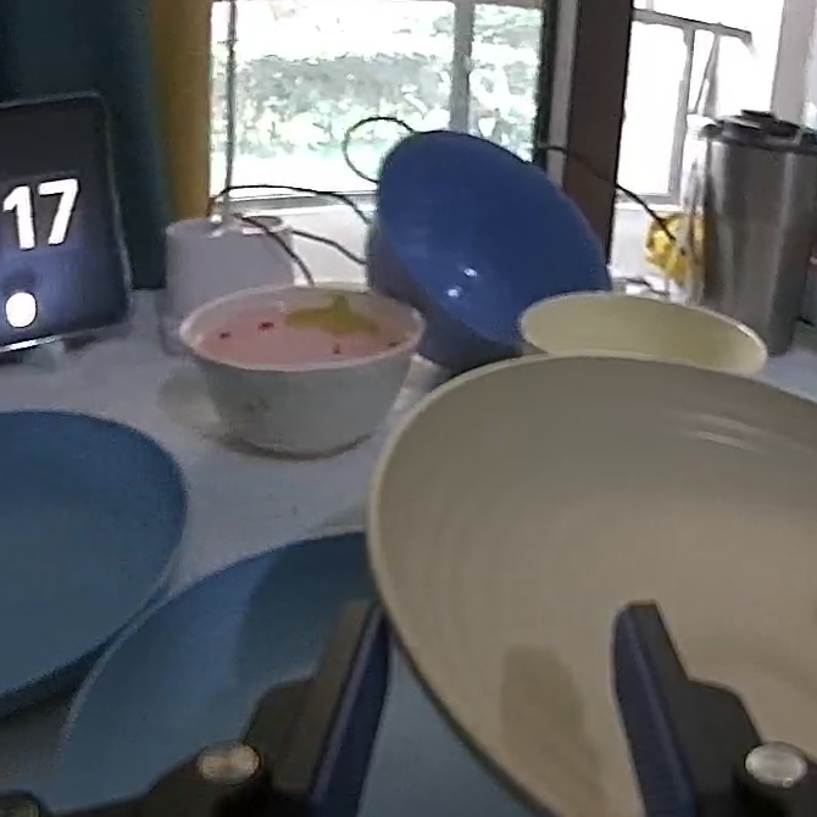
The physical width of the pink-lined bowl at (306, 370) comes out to 0.092 m.
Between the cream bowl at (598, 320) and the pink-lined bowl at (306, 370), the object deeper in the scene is the cream bowl.
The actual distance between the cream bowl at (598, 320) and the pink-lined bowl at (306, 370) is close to 0.164 m.
